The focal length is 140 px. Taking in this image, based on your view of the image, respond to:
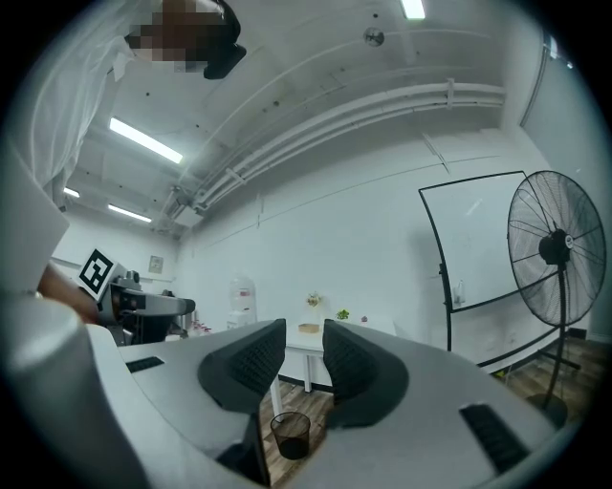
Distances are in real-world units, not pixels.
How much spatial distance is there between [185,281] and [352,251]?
4.337m

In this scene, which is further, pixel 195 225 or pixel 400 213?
pixel 195 225

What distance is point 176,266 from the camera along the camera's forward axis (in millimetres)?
3995

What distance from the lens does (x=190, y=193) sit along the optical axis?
8.757 ft

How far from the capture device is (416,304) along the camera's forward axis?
0.994 m

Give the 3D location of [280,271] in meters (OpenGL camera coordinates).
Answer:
(-0.316, -0.295, -1.737)

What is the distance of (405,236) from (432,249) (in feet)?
0.886

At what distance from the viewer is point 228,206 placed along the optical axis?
9.405 ft

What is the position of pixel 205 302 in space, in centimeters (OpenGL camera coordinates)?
(-208.3, -112.3, -250.0)

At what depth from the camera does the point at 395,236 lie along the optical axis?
1213mm

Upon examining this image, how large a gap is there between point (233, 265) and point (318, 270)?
152.9 centimetres

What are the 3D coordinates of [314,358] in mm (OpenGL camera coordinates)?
(80, -1148, -1270)

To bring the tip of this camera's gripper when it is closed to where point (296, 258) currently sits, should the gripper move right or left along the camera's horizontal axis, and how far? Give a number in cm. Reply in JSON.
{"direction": "left", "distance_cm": 10.3}

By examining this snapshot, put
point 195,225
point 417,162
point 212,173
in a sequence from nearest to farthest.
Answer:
point 417,162 < point 212,173 < point 195,225

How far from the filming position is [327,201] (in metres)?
1.666

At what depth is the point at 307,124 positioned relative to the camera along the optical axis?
1329 mm

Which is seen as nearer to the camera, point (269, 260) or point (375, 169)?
point (375, 169)

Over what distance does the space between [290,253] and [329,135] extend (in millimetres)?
1515

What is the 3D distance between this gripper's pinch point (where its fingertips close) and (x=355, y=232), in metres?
1.414

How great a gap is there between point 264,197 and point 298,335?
6.910ft

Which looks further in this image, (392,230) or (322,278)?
(322,278)

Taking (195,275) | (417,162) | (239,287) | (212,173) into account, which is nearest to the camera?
(417,162)

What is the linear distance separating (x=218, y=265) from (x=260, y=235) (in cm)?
120.1

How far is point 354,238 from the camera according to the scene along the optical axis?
1404 millimetres

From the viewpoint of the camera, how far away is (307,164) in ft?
6.579

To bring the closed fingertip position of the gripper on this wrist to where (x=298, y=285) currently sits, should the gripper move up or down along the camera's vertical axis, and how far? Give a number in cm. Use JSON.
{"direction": "down", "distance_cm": 36.4}

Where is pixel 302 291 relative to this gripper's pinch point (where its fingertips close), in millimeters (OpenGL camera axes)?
(-33, -428, -1424)
